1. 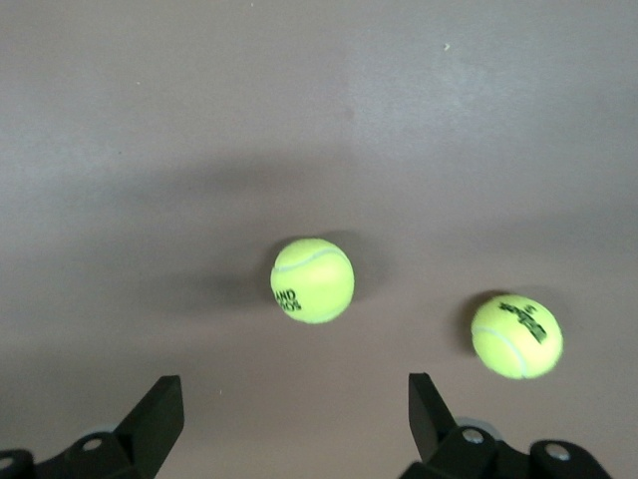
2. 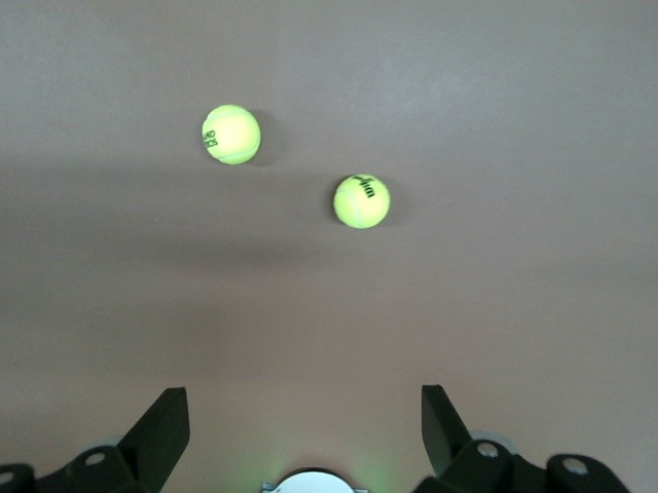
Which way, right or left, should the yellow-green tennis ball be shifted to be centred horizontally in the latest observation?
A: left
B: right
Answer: B
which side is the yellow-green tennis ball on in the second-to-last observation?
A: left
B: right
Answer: B
